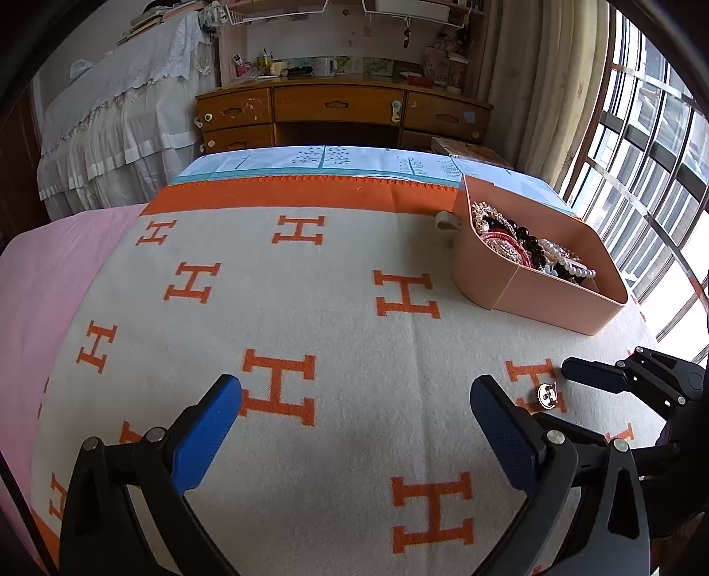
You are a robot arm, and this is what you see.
In this picture, how far from the camera is the brooch at pixel (546, 394)? Reply in plain English. -> Somewhere near 14.3 centimetres.
Say whether the spot at pixel (179, 230) is located less than 59 centimetres from the camera that shot this. True or false? -> true
Estimate the camera's range to the spot at pixel (138, 434). Reply in plain English. -> Depth: 11.7 centimetres.
